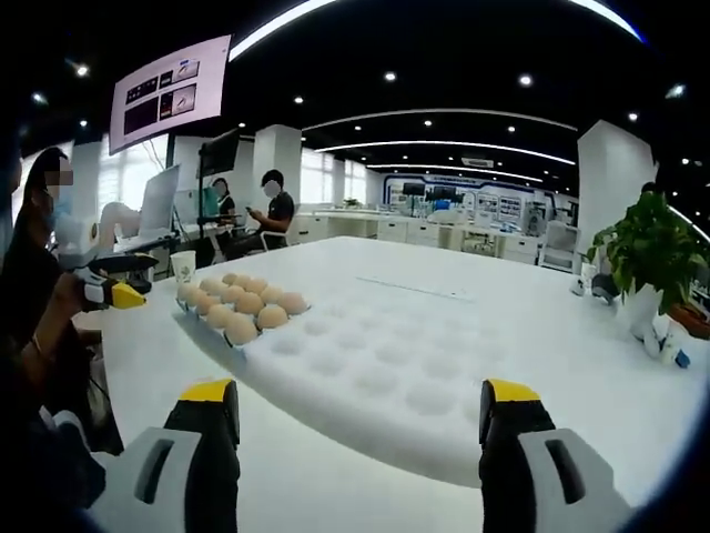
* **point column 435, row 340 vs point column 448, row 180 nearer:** Point column 435, row 340
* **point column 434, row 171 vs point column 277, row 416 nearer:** Point column 277, row 416
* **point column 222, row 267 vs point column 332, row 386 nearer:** Point column 332, row 386
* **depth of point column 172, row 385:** 18 cm
